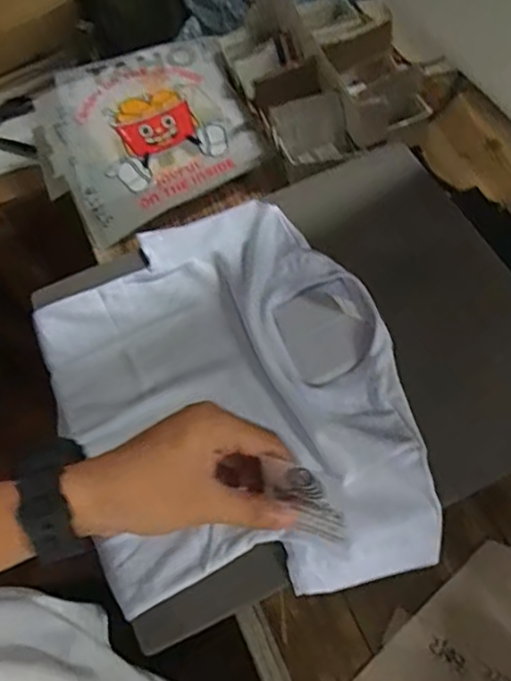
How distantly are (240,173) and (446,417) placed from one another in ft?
1.538

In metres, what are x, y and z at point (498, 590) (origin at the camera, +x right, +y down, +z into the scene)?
(0.233, 0.240, 0.595)

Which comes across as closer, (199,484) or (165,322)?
(199,484)

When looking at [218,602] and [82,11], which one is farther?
[82,11]

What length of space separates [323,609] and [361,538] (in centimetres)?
13.5

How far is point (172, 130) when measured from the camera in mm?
903

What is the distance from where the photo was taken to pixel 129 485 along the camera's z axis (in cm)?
34.7

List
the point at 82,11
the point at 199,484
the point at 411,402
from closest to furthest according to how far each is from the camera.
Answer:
the point at 199,484 → the point at 411,402 → the point at 82,11

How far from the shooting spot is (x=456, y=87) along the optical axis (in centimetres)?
93.1

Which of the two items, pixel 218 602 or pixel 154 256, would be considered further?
pixel 154 256

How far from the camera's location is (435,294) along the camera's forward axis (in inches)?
24.02

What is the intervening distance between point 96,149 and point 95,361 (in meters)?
0.406

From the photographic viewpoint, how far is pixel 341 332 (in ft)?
1.964

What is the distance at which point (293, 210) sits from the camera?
69.9 centimetres

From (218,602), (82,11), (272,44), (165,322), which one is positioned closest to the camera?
(218,602)

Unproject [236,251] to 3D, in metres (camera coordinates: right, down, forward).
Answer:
(-0.020, -0.095, 0.669)

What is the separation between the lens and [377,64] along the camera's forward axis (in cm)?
89.4

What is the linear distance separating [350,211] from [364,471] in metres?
0.291

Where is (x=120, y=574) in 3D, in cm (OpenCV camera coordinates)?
(-11.1, 19.3, 52.1)

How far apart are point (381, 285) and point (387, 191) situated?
0.111m

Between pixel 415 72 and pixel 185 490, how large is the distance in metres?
0.693

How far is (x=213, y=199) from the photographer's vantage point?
86.7 centimetres

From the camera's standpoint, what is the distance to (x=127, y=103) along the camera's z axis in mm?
934
